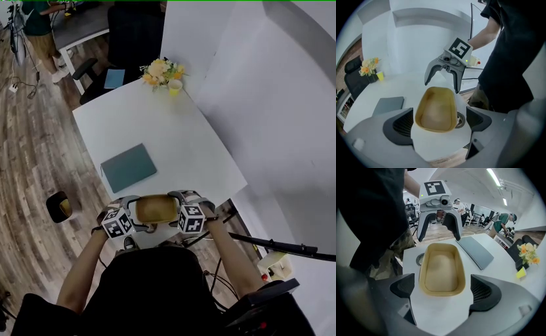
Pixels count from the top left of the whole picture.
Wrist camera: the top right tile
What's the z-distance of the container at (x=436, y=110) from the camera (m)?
0.176 meters.
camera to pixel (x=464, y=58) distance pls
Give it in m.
0.137 meters.
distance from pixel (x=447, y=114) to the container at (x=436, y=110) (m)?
0.042 meters.
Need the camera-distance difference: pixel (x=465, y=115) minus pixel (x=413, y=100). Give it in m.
-0.042 meters.
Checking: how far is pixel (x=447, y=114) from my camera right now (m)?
0.166 meters.
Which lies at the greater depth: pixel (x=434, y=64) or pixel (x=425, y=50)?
Pixel (x=425, y=50).
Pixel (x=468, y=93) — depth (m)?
1.386 meters.
